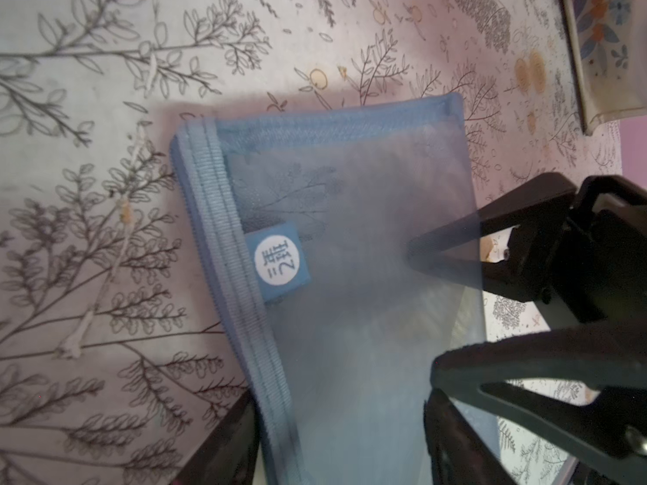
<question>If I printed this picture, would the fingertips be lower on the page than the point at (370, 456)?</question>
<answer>No.</answer>
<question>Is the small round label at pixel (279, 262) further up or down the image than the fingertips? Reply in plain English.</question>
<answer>In the image, the small round label at pixel (279, 262) appears further up.</answer>
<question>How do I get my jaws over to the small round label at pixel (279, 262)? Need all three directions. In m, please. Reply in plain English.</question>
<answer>Getting the fingertips onto the small round label at pixel (279, 262) requires moving 0.024 meters to the left, 0.032 meters up and 0.026 meters forward.</answer>
